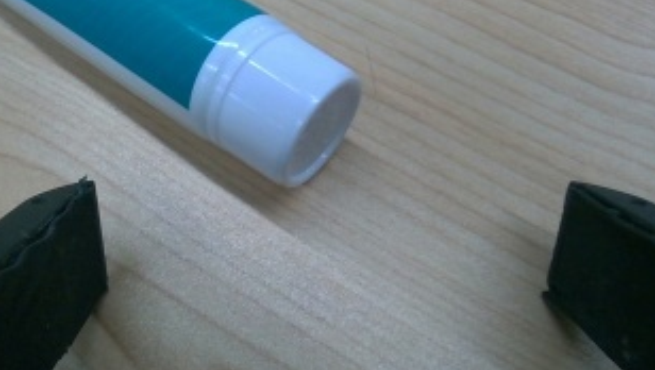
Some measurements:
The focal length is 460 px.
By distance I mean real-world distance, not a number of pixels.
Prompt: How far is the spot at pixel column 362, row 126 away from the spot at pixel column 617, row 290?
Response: 6.1 cm

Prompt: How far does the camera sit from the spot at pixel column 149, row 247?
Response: 9.9 cm

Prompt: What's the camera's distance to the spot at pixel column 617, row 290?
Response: 7.6 cm

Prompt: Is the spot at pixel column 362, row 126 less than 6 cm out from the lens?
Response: no

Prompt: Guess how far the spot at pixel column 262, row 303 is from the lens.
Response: 9.7 cm

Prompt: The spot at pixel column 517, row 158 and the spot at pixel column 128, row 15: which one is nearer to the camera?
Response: the spot at pixel column 128, row 15

